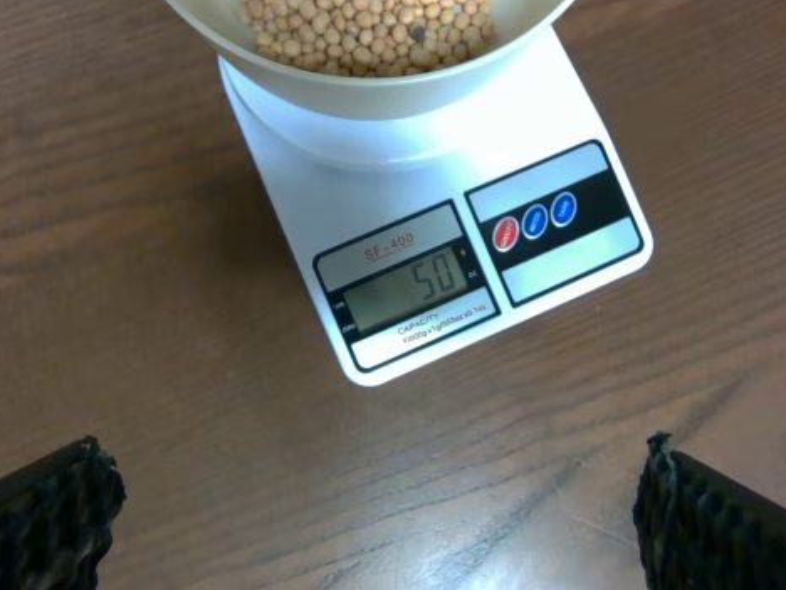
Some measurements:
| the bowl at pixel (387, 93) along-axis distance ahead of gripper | 108 mm |
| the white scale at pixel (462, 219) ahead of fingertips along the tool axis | 161 mm |
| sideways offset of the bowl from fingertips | right 2 mm |
